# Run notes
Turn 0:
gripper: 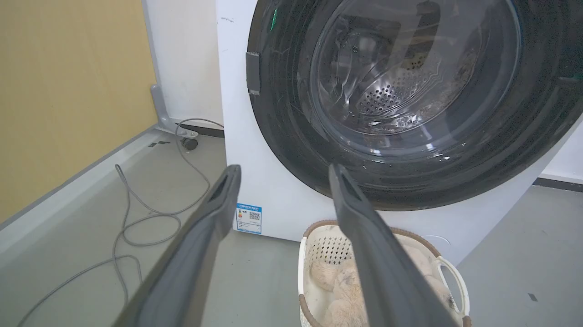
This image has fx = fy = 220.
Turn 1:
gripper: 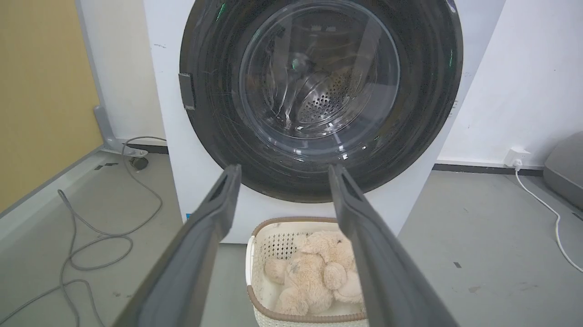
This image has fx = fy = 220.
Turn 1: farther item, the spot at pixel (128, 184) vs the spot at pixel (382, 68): spot at pixel (128, 184)
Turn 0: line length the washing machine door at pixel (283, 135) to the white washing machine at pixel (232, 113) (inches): 4.2
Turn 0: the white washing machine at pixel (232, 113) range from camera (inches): 16.5
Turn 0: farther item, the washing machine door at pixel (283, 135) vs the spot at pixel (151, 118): spot at pixel (151, 118)
